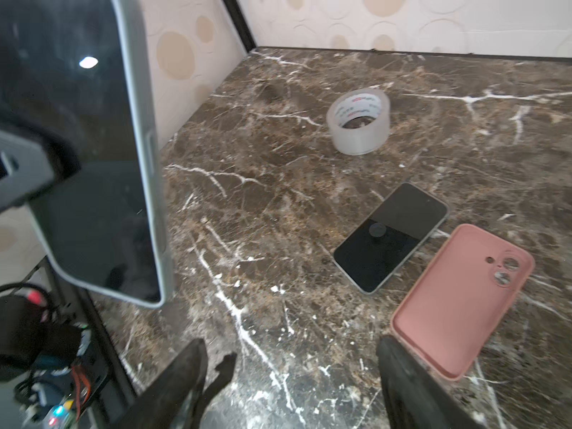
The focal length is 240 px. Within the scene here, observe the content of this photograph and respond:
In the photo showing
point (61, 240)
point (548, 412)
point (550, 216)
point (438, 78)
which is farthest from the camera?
point (438, 78)

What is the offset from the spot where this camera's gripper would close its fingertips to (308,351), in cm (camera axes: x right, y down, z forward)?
(2.5, 10.2, 19.0)

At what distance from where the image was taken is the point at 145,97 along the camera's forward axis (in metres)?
0.092

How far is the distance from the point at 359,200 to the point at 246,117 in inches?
13.73

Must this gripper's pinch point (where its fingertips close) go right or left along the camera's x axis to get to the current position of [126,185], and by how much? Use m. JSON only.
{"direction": "left", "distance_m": 0.073}

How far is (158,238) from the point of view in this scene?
0.398ft

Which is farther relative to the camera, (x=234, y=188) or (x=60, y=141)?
(x=234, y=188)

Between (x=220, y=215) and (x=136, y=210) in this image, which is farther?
(x=220, y=215)

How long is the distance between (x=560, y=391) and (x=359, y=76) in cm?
50.6

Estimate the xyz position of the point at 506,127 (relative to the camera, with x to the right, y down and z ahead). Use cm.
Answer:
(30.6, -11.4, 32.3)

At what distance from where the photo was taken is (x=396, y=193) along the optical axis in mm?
329

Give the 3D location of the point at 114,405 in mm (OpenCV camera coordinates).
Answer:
(-239, 250, 344)

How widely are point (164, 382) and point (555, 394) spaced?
1.014 ft

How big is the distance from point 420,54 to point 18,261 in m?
0.966

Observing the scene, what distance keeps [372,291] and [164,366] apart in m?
0.304

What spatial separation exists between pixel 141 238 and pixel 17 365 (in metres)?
0.363

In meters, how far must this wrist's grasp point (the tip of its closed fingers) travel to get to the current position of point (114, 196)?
0.102

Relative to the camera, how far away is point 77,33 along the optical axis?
82mm

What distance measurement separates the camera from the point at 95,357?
1.265ft

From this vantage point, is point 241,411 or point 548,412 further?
point 241,411

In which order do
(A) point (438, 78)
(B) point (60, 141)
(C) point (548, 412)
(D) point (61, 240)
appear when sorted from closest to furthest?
(B) point (60, 141) < (D) point (61, 240) < (C) point (548, 412) < (A) point (438, 78)

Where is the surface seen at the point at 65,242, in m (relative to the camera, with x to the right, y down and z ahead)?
(-0.119, 0.014, 0.133)

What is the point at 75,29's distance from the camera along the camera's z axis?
0.268 feet

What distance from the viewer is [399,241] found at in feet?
0.972

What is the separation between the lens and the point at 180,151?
1.965 feet

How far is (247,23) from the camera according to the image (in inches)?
28.24

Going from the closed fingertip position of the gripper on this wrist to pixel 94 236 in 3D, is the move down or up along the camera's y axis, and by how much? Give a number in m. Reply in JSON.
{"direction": "up", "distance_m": 0.039}
